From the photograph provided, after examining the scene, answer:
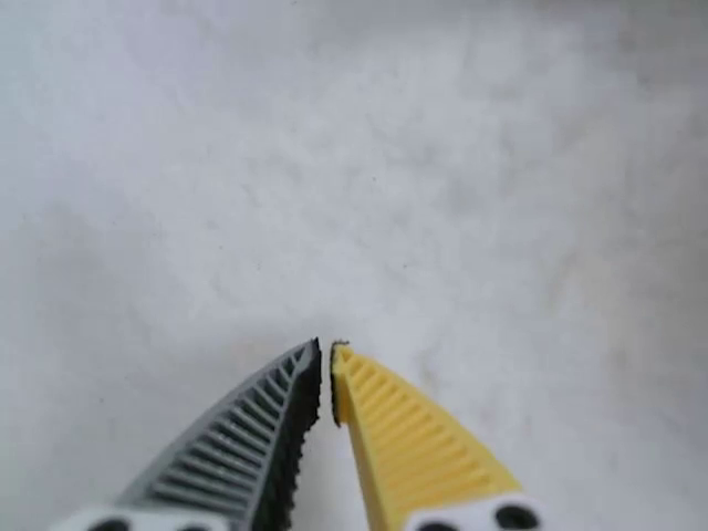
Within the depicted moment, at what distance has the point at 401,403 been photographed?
0.105m

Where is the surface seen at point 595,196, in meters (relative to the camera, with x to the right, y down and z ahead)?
(0.076, -0.022, 0.158)

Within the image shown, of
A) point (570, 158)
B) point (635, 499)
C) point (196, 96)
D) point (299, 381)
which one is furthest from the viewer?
point (196, 96)

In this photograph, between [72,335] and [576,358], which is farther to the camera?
[72,335]

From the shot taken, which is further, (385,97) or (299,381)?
(385,97)

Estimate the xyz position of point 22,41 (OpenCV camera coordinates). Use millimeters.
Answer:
(-140, -95, 210)

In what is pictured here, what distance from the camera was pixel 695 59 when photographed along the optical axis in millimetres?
164

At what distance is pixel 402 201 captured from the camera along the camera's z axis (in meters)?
0.167

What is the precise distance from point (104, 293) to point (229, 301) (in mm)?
46

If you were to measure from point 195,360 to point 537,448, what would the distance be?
0.109 metres

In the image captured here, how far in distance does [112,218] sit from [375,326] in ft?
0.342

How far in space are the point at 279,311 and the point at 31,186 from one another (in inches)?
4.38

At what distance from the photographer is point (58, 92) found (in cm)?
20.0

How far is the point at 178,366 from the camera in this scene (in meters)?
0.165

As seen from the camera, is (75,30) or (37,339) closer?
(37,339)

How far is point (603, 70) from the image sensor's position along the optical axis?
0.551 ft

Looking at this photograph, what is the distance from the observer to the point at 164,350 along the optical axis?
167 millimetres

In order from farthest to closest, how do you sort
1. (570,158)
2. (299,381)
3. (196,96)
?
(196,96) → (570,158) → (299,381)

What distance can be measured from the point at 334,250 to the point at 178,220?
0.191 feet

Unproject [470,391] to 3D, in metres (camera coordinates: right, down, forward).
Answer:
(0.035, 0.037, 0.149)

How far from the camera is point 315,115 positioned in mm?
180

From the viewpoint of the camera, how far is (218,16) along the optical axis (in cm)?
19.7
